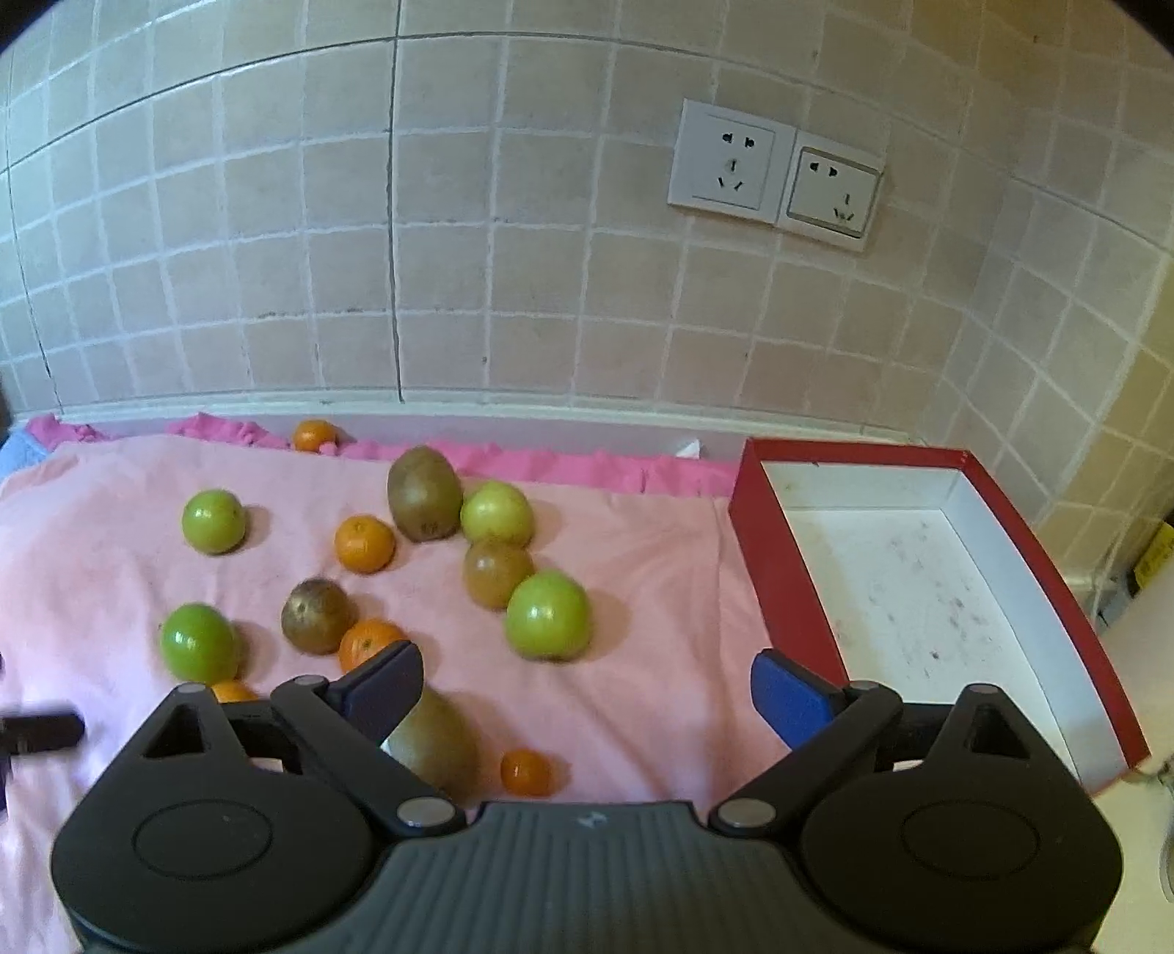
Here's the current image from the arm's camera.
Planning a pinch grasp on the kiwi at (425, 494): how wide is it? Answer: 5.1 cm
The orange at (365, 637) from the kiwi at (425, 494), distance? Answer: 11.1 cm
Can you tell how far the pink cloth at (654, 713) is from the camera? Answer: 28.8 cm
